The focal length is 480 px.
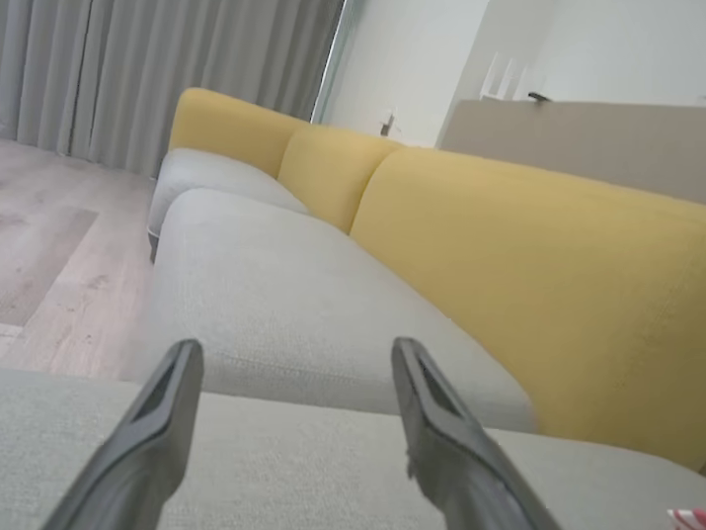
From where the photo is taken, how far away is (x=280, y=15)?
330.8 cm

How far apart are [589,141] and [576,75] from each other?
498mm

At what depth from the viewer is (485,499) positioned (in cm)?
6.7

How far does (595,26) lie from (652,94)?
14.76 inches

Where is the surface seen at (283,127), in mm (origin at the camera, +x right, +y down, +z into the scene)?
(-381, -743, 2670)

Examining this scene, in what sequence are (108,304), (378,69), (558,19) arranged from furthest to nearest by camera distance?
(378,69)
(558,19)
(108,304)

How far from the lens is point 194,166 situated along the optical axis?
75.85 inches

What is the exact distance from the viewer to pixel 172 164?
6.498 feet

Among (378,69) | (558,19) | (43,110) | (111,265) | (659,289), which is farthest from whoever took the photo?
(43,110)

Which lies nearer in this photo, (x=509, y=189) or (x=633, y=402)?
(x=633, y=402)

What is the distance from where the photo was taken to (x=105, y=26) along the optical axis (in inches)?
116.67

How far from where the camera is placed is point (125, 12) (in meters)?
2.981

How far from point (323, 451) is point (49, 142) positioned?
345.5 cm

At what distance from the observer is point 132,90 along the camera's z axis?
3.122 meters

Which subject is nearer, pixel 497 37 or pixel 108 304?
pixel 108 304

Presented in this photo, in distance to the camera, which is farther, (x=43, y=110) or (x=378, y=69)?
(x=43, y=110)

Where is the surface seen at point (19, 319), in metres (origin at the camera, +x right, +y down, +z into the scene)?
(-0.776, 0.123, 1.026)

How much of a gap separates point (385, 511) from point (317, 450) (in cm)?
6.9

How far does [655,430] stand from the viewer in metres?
0.733

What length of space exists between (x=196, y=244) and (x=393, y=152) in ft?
2.948

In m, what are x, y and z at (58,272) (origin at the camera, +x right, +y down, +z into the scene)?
(-0.870, 0.017, 1.336)

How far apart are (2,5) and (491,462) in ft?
12.329

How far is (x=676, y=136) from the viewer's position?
1088 millimetres
